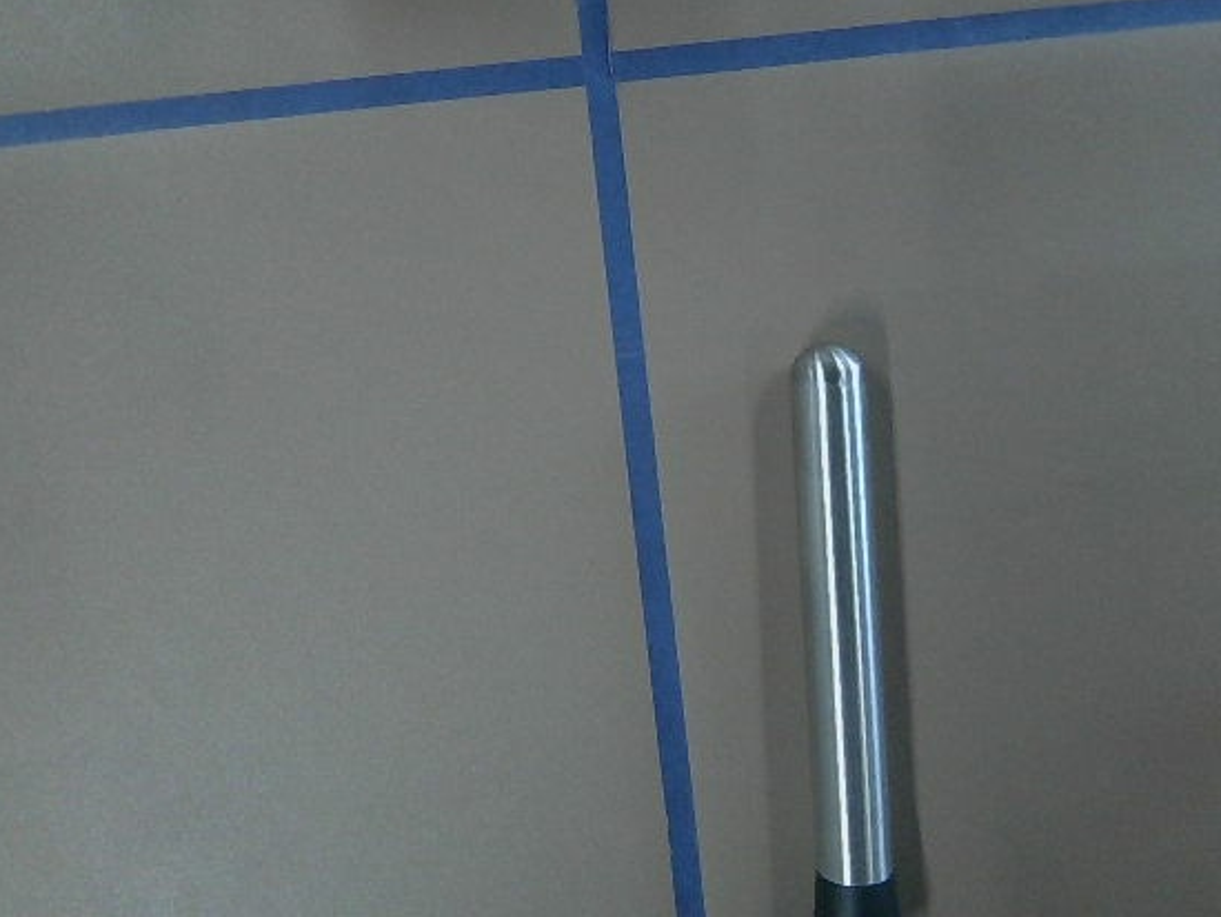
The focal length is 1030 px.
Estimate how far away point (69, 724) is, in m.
0.346
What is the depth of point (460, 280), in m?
0.338
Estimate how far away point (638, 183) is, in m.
0.337
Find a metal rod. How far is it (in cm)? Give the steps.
Position in the image: (838, 560)
Endpoints: (807, 622), (878, 618)
Apparent size = √((878 - 807)² + (622 - 618)²) = 71 px
True size ≈ 2.3 cm
Depth = focal length · true size / apparent size = 1030 · 2.3 / 71 = 33.4 cm
